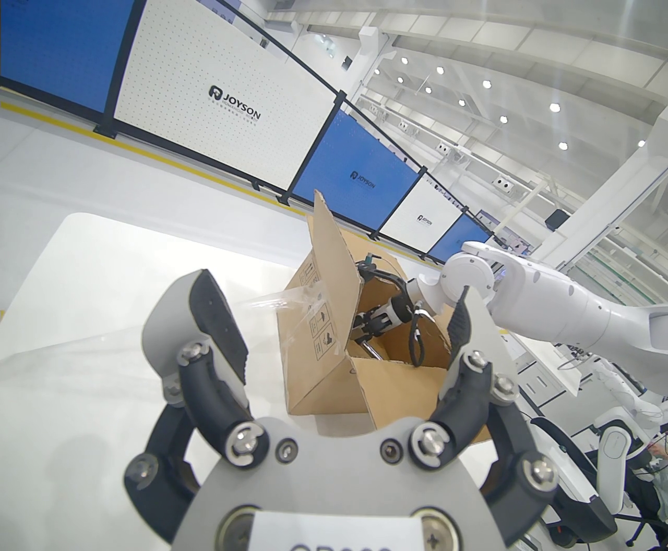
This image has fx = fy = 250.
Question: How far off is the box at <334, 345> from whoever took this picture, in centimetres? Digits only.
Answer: 32.3

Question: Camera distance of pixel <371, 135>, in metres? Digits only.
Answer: 2.446

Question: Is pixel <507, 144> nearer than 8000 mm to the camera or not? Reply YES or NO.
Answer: YES

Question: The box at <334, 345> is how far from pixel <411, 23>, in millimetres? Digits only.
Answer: 7936

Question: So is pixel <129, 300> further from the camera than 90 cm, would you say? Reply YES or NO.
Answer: NO

